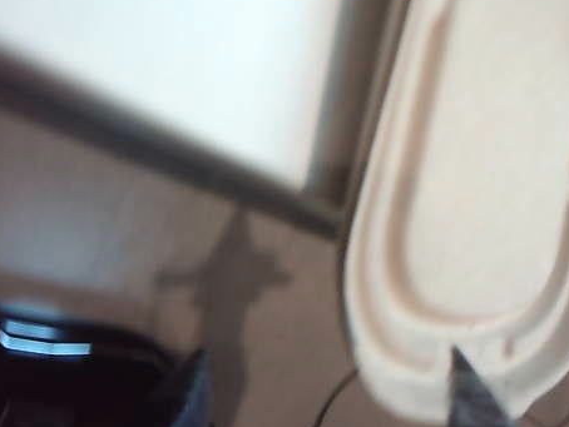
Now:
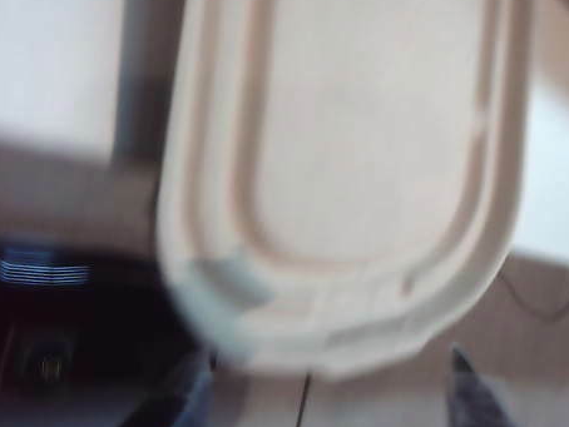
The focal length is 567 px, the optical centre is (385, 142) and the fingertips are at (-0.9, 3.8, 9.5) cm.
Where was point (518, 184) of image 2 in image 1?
out of view
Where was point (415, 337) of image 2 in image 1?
[517, 401]
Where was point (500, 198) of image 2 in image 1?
out of view
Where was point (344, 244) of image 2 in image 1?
[462, 299]
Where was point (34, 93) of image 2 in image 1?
[259, 124]
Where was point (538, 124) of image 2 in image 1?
out of view
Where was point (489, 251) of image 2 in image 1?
out of view
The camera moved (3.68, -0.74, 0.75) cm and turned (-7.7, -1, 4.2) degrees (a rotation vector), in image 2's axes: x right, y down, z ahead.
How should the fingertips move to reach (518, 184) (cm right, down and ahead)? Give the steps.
Match in image 1: out of view, so can't triangulate
Depth ≈ 19.2 cm
Right of the camera = (x - centre x) · depth / focal length = (518 - 385) · 19.2 / 567 = 4.5 cm
Down from the camera = (y - centre y) · depth / focal length = (184 - 142) · 19.2 / 567 = 1.4 cm
From the fingertips = (right, down, depth) - fingertips = (4.5, 1.4, 19.2) - (-0.9, 3.8, 9.5) = (5.4, -2.4, 9.7) cm
Between the fingers? no
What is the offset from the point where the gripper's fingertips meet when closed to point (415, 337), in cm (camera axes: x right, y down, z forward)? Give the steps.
Match in image 1: (517, 401)
Lens distortion: small
Corrected for the turn = (517, 401) rotated by (7.7, 1, -4.2) degrees = (536, 305)
Parallax in x = 536 - 415 = 121 px
Pixels from centre = 536 - 385 = 151 px
Depth = (focal length · move right - pixels from centre · move ahead) / parallax = (567 · 3.68 - 151 · 0.75) / 121 = (2086.56 - 113.25) / 121 = 1973.31 / 121 = 16.3 cm
Right of the camera = (x - centre x) · depth / focal length = (415 - 385) · 16.3 / 567 = 0.9 cm
Down from the camera = (y - centre y) · depth / focal length = (337 - 142) · 16.3 / 567 = 5.6 cm
From the fingertips = (right, down, depth) - fingertips = (0.9, 5.6, 16.3) - (-0.9, 3.8, 9.5) = (1.8, 1.8, 6.8) cm
Between the fingers? no
